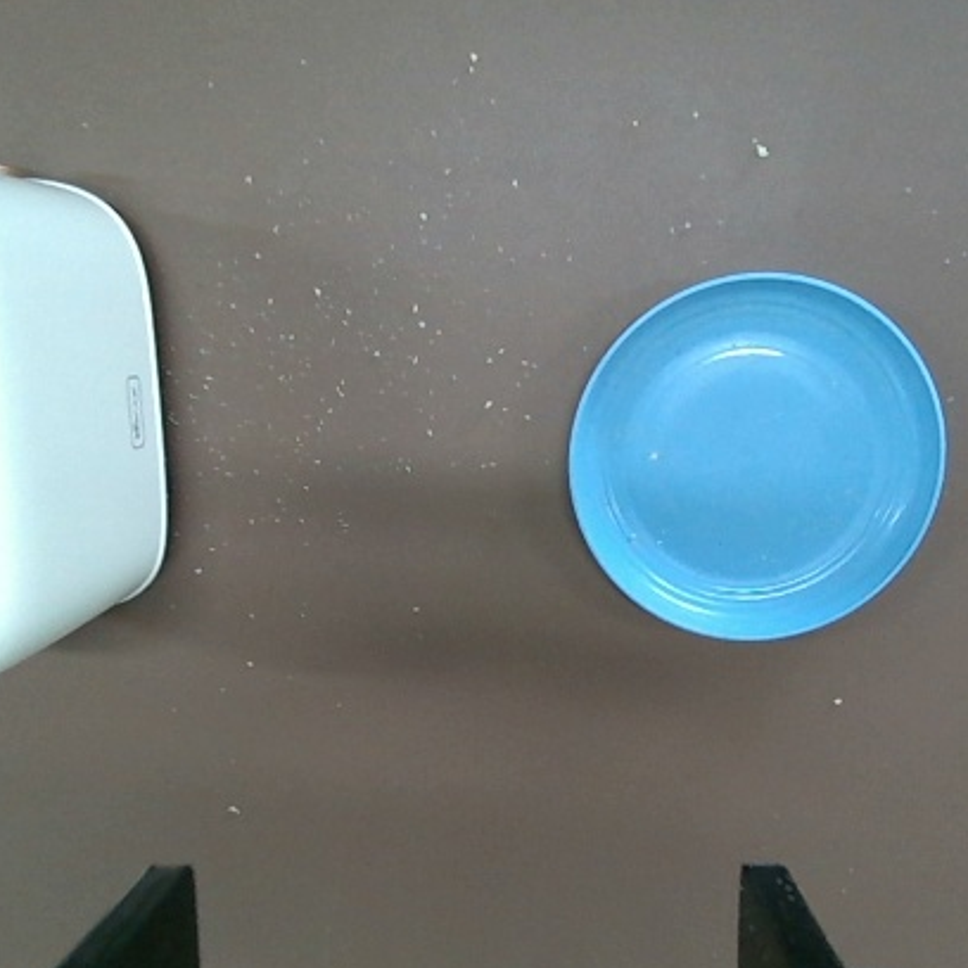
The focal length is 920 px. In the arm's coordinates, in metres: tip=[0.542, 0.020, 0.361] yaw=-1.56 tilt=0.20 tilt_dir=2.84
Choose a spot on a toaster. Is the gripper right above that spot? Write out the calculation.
Toaster: pixel (24, 385)
Where the gripper would land: (549, 468)
Gap right in the image ~ -0.211 m
Gap up in the image ~ 0.066 m
Image right, in the arm's axes = (cos(yaw), sin(yaw)) = (cos(-1.56), sin(-1.56)) = (0.011, -1.000)
Image up, in the arm's axes = (-sin(yaw), cos(yaw)) = (1.000, 0.011)
Move = gap right * image right + gap up * image up = -0.211 * (0.011, -1.000) + 0.066 * (1.000, 0.011) = (0.064, 0.212) m
New position = tip + move = (0.542, 0.020) + (0.064, 0.212) = (0.606, 0.232) m
Length of the move = sqrt(0.064**2 + 0.212**2) = 0.221 m
Lined up (within 0.02 m)? 0.221 >= 0.02, so no
